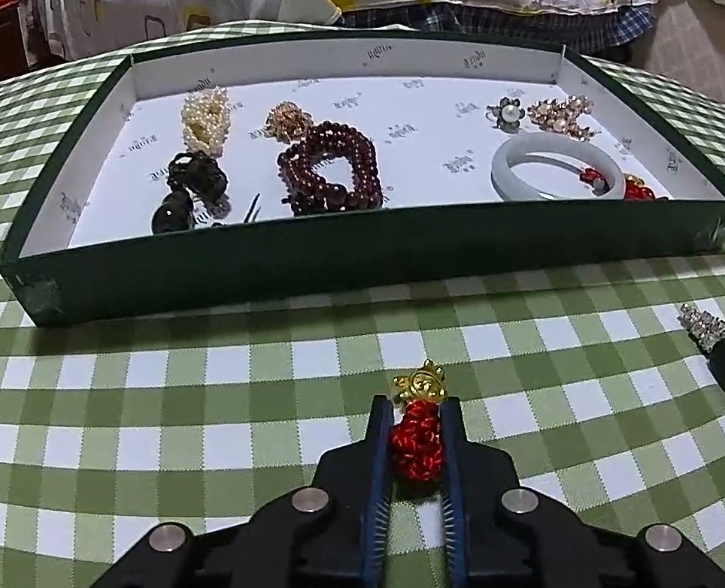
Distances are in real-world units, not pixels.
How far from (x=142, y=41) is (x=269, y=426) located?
2.987ft

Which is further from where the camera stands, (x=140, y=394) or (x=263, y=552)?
(x=140, y=394)

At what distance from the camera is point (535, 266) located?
178mm

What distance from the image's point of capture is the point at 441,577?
10.2cm

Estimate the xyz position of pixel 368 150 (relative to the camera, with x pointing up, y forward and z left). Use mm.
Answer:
(68, 212, -2)

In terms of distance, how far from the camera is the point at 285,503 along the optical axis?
2.96 inches

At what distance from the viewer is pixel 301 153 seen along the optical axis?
20.9 centimetres

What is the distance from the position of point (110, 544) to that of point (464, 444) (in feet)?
0.332

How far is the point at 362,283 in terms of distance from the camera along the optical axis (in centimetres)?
16.7

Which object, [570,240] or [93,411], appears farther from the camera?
[570,240]

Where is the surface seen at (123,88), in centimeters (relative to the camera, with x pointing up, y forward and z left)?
(13.3, 25.3, 16.0)

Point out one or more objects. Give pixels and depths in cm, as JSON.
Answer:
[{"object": "tabletop", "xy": [42, 490], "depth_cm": 11.0}, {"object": "red knot charm", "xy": [416, 448], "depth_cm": 11.3}]

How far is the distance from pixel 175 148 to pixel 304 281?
0.441ft

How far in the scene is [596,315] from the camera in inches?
6.43

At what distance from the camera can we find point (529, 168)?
23.1 cm

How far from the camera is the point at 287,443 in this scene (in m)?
0.128

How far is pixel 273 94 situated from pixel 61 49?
5.356 ft

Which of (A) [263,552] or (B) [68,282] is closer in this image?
(A) [263,552]
